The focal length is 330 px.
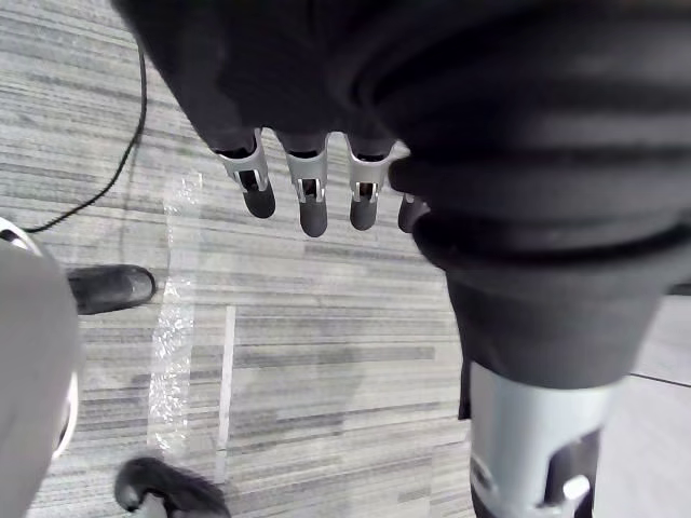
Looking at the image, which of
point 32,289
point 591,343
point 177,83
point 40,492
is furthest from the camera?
point 40,492

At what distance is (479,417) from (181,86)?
9.9 centimetres

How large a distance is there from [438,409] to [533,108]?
2.686ft

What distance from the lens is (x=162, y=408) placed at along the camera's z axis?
0.523m

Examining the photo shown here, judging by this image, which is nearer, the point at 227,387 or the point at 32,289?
the point at 32,289

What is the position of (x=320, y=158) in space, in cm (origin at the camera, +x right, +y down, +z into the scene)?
(-1.4, -4.6, 13.4)

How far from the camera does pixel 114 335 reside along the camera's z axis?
1.624 feet

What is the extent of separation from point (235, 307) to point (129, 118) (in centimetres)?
33.4

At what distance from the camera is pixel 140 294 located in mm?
503

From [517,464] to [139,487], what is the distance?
2.014 ft

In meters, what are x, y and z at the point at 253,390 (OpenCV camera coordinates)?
(-0.182, 0.215, 0.585)

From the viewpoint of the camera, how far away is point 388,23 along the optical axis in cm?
5.1

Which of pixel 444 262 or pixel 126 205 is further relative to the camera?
pixel 126 205

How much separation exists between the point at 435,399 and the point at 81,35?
3.024ft

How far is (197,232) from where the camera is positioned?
54.1 cm

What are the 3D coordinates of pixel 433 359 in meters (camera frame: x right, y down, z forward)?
(0.182, 0.209, 0.758)

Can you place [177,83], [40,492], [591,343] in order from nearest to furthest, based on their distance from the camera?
[591,343] → [177,83] → [40,492]

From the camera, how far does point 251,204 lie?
0.161 meters

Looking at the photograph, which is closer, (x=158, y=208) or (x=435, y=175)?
(x=435, y=175)

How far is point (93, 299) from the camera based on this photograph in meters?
0.466

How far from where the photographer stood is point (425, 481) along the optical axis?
75.3 cm

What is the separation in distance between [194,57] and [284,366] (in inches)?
23.34

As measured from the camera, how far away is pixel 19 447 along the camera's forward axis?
17.1 cm
